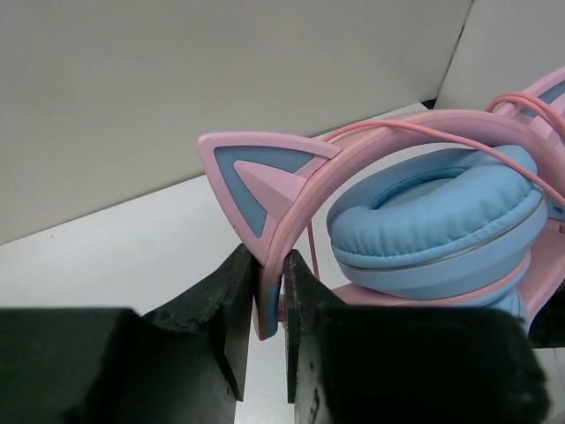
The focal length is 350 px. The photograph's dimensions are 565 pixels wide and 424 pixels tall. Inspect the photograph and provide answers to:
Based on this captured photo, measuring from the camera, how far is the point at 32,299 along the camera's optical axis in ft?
2.051

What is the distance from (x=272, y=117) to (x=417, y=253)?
683mm

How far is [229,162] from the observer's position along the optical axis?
11.9 cm

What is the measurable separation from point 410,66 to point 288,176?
0.855m

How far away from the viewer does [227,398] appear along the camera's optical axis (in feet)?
0.235

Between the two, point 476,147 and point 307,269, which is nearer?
point 307,269

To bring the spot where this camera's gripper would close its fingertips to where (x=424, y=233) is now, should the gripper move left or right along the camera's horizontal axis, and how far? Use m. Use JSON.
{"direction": "right", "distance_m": 0.058}

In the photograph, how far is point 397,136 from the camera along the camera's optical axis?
0.129m

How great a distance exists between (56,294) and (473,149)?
0.717 m

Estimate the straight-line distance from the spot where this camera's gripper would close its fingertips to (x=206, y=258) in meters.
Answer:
0.548

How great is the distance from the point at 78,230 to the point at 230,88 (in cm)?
42.8

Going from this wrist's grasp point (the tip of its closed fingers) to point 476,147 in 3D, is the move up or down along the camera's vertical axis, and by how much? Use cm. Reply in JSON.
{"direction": "up", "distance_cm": 4.3}

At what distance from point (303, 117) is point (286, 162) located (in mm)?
720

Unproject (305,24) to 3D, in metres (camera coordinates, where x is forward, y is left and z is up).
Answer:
(0.634, -0.043, 0.351)

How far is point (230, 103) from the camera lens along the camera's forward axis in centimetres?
69.2

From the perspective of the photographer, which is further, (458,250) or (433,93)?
(433,93)

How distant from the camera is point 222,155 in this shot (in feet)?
0.387

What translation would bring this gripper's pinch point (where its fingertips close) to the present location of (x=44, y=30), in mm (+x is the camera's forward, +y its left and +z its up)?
(316, 316, 267)

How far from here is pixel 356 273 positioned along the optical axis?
14.7 cm

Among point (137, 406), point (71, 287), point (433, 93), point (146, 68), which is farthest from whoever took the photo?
point (433, 93)

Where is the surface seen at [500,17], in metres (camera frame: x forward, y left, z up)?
(0.727, -0.461, 0.419)

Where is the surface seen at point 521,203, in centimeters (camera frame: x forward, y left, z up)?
(12.7, -8.8, 0.4)

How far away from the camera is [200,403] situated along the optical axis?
0.197 ft

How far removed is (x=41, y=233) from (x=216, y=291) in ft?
2.564

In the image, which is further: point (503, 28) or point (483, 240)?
point (503, 28)

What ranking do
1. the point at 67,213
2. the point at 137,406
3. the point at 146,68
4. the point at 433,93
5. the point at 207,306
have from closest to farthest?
1. the point at 137,406
2. the point at 207,306
3. the point at 146,68
4. the point at 67,213
5. the point at 433,93

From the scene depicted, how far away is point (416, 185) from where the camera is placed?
0.151 metres
